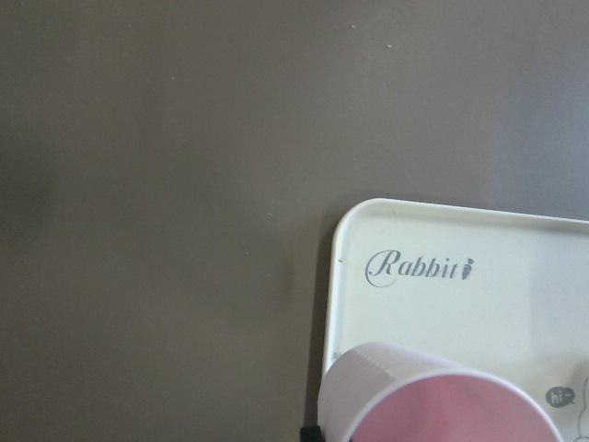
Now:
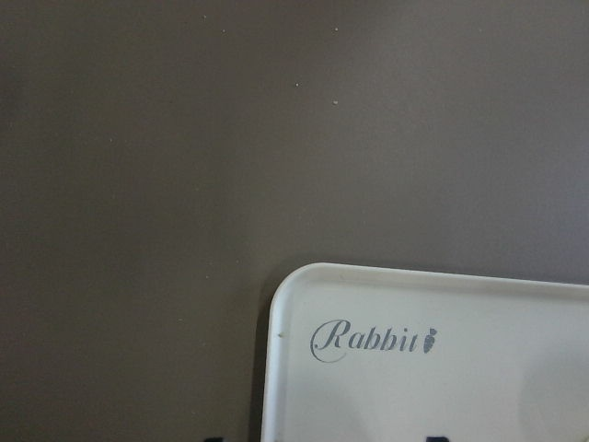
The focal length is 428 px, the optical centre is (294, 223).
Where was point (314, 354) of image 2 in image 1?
[368, 279]
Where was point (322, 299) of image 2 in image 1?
[376, 231]
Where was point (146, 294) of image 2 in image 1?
[218, 224]
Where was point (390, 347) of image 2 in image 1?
[434, 274]
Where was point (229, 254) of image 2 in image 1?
[292, 188]
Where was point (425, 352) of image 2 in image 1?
[463, 279]
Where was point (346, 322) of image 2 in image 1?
[397, 252]
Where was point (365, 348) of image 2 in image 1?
[412, 275]
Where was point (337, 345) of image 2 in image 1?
[388, 272]
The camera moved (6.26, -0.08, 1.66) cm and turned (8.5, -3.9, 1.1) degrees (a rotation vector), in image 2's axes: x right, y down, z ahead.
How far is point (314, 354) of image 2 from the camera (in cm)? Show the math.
In image 1: (368, 279)
Lens distortion: small
Corrected for the turn = (368, 279) rotated by (-8.5, 3.9, -1.1) degrees = (403, 345)
Parallax in x = 403 - 314 = 89 px
Pixels from centre = 403 - 294 = 109 px
Depth = (focal length · move right - pixels from centre · move ahead) / parallax = (428 · 6.26 - 109 · 1.66) / 89 = (2679.28 - 180.94) / 89 = 2498.34 / 89 = 28.1 cm
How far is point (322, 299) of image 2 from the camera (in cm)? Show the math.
In image 1: (376, 231)
Lens distortion: small
Corrected for the turn = (376, 231) rotated by (-8.5, 3.9, -1.1) degrees = (409, 294)
Parallax in x = 409 - 322 = 87 px
Pixels from centre = 409 - 294 = 115 px
Depth = (focal length · move right - pixels from centre · move ahead) / parallax = (428 · 6.26 - 115 · 1.66) / 87 = (2679.28 - 190.9) / 87 = 2488.38 / 87 = 28.6 cm
